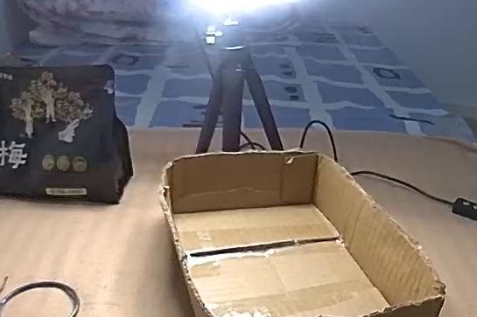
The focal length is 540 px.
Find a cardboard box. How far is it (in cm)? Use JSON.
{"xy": [304, 281], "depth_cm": 45.5}
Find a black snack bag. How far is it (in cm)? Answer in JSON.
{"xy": [17, 131], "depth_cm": 54.2}
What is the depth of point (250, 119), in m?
0.82
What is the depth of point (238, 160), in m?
0.54
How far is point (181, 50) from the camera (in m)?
1.19
